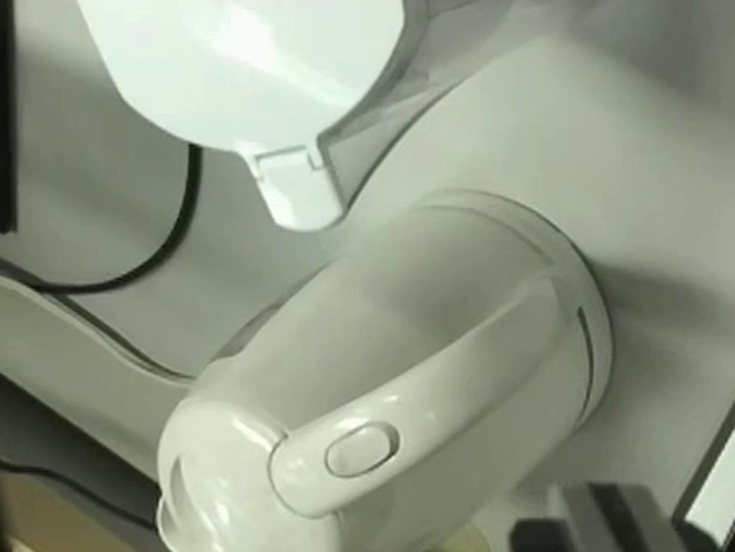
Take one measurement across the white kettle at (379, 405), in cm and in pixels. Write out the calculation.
True size ≈ 14.2 cm
Edge pixels: (290, 300), (472, 516)
Apparent size = √((472 − 290)² + (516 − 300)²) = 282 px
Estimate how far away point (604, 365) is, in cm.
67.1
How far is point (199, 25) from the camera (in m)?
0.402
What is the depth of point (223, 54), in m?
0.403
